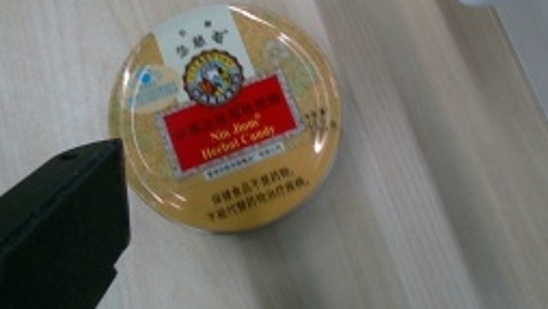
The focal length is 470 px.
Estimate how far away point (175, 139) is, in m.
0.14
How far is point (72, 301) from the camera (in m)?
0.07
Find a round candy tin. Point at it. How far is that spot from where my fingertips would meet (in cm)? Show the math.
Where the fingertips would meet: at (331, 150), depth ~ 11.2 cm
Round candy tin: at (223, 115), depth ~ 14.1 cm
Forward = object depth - fingertip depth = 14.1 - 11.2 = 2.9 cm
Right of the fingertips ~ -3.0 cm
Down from the fingertips ~ -0.9 cm
Total distance = sqrt(forward**2 + right**2 + down**2) = sqrt(2.9**2 + (-3.0)**2 + (-0.9)**2) = 4.3 cm
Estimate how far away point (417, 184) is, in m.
0.16
